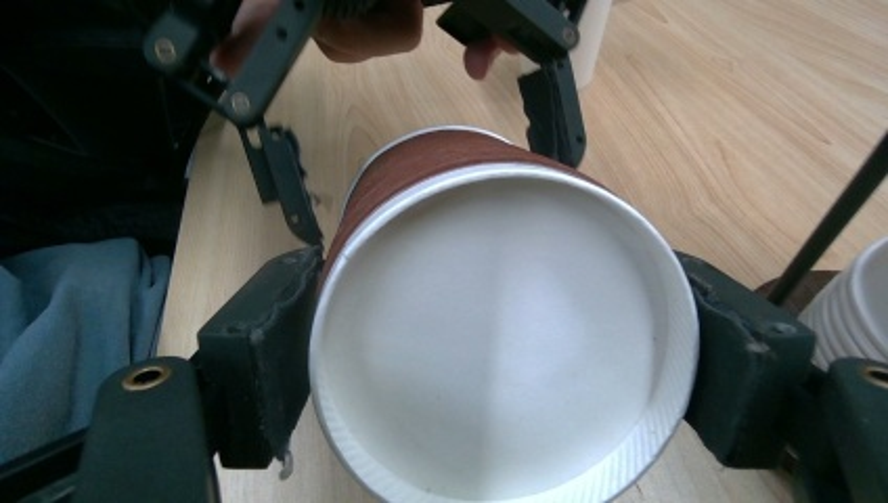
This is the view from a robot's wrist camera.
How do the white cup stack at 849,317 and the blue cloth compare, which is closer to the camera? It looks like the white cup stack is nearer.
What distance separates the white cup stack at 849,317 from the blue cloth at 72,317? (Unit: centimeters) Best guess: 32.0 centimetres.
